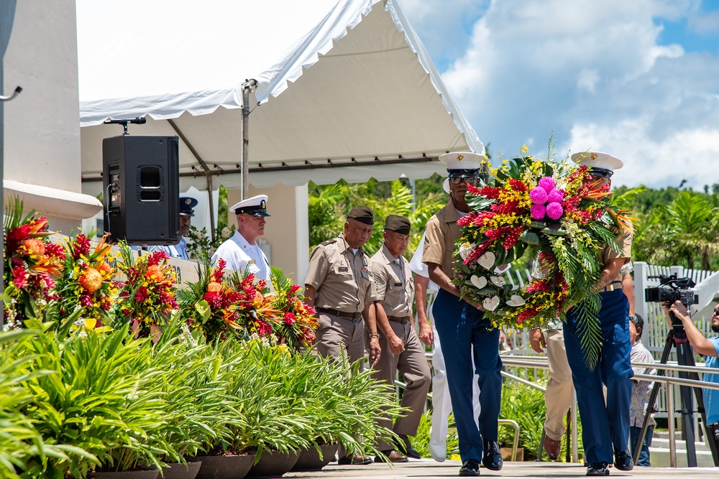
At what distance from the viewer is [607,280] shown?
1107 centimetres

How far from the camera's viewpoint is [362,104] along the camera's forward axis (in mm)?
22656

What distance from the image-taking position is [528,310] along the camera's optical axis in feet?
36.6

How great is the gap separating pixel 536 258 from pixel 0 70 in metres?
5.03

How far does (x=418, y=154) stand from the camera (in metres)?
23.3

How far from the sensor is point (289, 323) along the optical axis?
13055 millimetres

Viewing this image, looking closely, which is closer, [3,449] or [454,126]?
[3,449]

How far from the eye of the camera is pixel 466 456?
1108 centimetres

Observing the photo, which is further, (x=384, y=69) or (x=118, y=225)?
(x=384, y=69)

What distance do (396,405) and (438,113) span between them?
376 inches

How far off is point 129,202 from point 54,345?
5.85 metres

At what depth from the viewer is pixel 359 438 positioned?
13875 millimetres

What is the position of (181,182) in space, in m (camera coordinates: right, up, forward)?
(-2.60, 0.83, 25.42)

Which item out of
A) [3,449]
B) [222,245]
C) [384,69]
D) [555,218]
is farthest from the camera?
[384,69]

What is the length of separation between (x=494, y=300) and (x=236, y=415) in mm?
2576

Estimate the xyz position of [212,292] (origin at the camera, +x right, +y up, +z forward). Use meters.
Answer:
(-0.98, -0.36, 11.62)

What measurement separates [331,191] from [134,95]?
29.6 metres

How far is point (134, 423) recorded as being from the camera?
267 inches

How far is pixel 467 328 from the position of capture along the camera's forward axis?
1148 centimetres

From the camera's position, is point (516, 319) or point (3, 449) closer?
point (3, 449)

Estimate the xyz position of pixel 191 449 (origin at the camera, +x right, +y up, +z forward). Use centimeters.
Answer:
(-78, -97, 803)

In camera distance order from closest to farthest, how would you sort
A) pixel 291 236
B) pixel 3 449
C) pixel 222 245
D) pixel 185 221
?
pixel 3 449 → pixel 222 245 → pixel 185 221 → pixel 291 236

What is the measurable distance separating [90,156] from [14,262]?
16.9 meters
